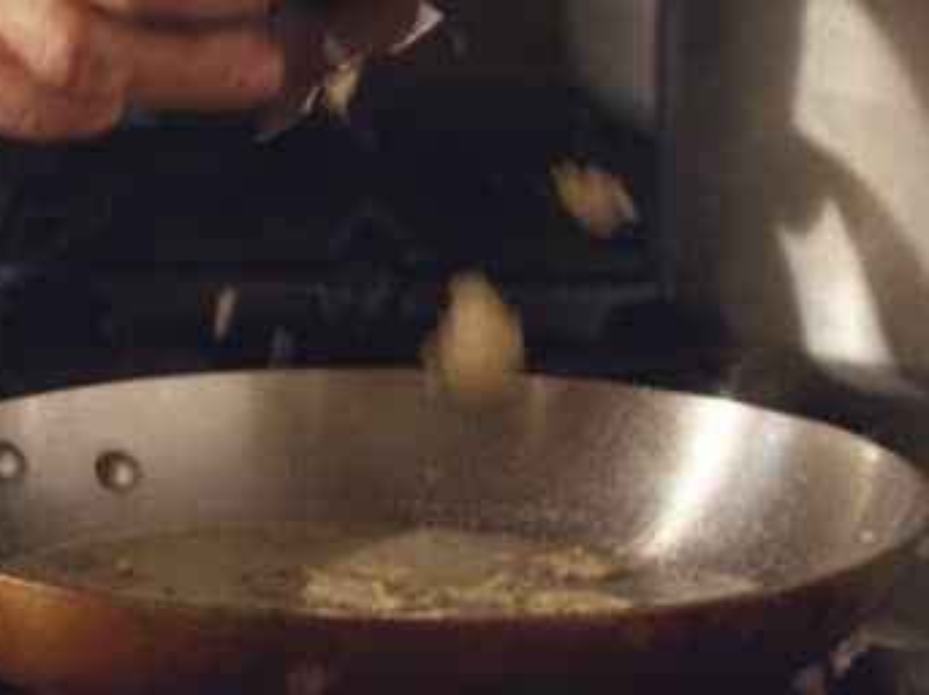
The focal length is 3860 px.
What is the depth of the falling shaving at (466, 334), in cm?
105.1
